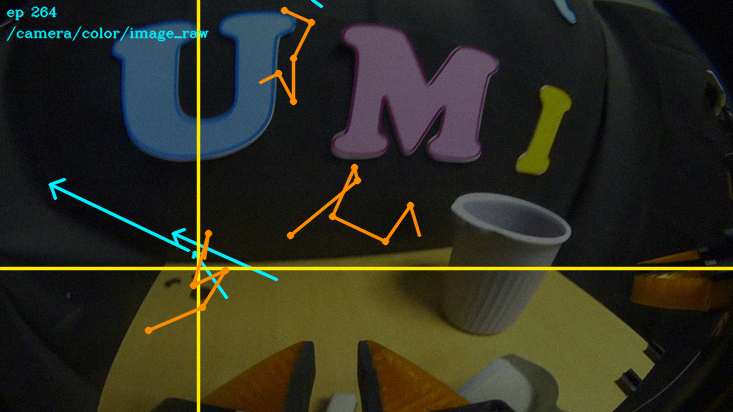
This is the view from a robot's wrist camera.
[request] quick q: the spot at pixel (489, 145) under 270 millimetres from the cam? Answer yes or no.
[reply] No
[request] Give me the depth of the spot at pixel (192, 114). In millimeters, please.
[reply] 326 millimetres
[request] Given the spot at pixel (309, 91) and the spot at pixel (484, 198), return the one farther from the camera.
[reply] The spot at pixel (484, 198)
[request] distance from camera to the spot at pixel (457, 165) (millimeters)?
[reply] 511 millimetres
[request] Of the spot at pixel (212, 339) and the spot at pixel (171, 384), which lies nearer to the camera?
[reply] The spot at pixel (171, 384)
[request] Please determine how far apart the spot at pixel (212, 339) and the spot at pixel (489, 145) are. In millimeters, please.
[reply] 641 millimetres
